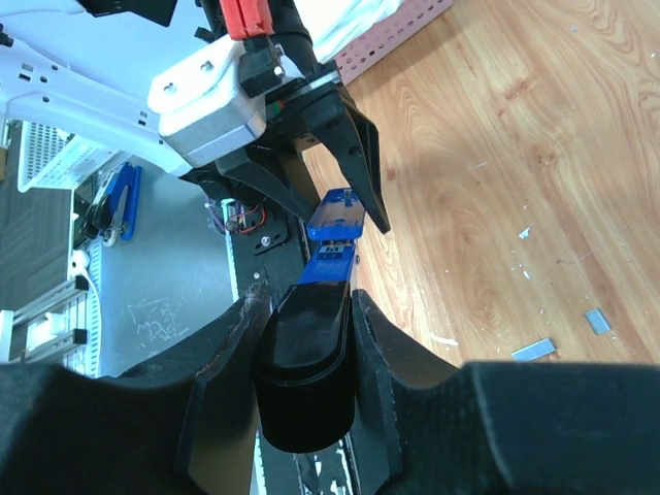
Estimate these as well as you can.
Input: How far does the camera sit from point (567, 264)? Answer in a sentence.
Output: Point (567, 264) lies at roughly 37.9 centimetres from the camera.
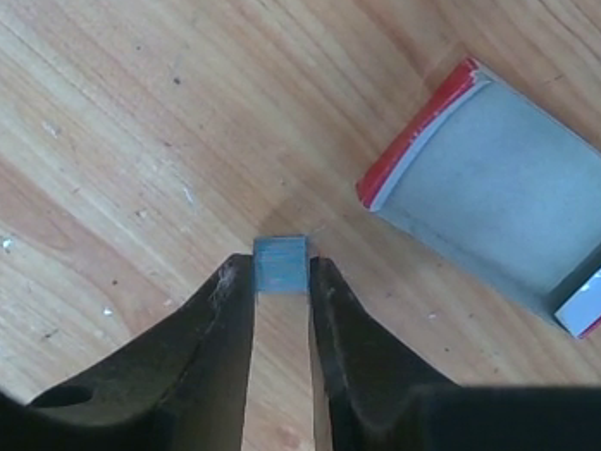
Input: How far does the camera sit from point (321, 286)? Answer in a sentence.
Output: Point (321, 286) lies at roughly 12.5 centimetres from the camera.
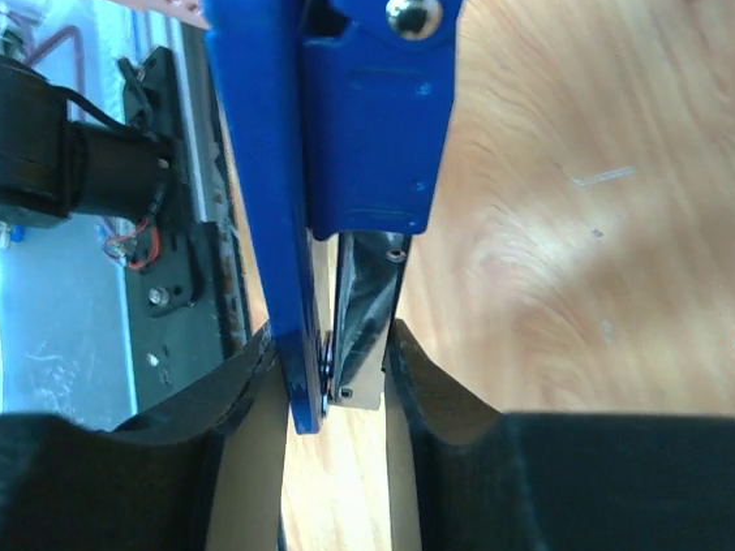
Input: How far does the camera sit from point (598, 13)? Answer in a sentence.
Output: Point (598, 13) lies at roughly 18.5 centimetres from the camera.
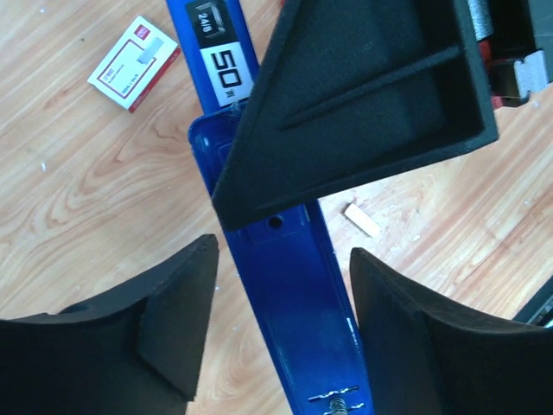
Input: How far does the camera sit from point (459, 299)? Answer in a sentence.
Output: Point (459, 299) lies at roughly 33.5 centimetres from the camera.
